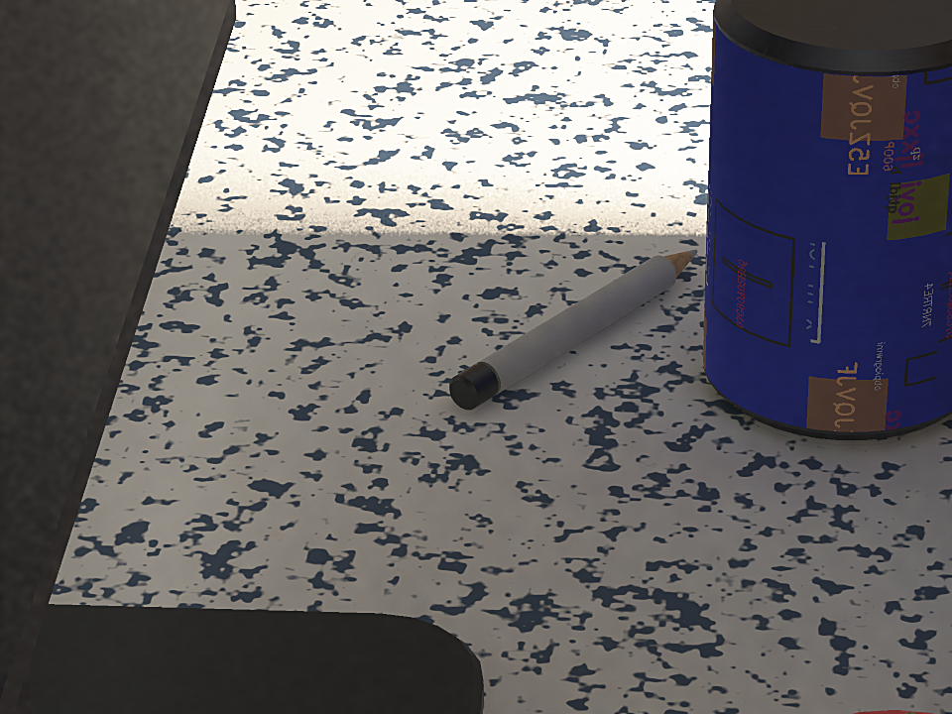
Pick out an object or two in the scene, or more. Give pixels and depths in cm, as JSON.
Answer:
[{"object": "pen", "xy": [566, 329], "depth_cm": 87.1}]

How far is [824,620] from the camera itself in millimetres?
763

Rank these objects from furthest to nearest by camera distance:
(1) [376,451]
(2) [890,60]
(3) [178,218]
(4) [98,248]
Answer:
(3) [178,218] > (1) [376,451] > (2) [890,60] > (4) [98,248]

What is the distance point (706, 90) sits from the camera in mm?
1026

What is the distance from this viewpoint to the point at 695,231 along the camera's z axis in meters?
0.940

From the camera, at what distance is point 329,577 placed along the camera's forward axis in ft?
2.561

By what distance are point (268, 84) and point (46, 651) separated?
33.6cm

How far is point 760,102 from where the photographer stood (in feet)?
2.612

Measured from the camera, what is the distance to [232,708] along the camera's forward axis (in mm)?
716

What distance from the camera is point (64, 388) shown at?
25.39 inches

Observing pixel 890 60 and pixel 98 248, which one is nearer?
pixel 98 248

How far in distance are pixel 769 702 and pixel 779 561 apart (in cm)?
5.9

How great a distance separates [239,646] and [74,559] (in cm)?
6.9

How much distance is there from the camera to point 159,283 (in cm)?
91.5

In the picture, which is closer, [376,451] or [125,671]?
[125,671]

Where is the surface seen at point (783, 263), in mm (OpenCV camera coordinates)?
(78, -24, 812)

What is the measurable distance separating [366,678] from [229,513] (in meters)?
0.095

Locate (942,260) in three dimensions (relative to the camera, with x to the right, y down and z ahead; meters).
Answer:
(0.117, -0.024, 0.811)
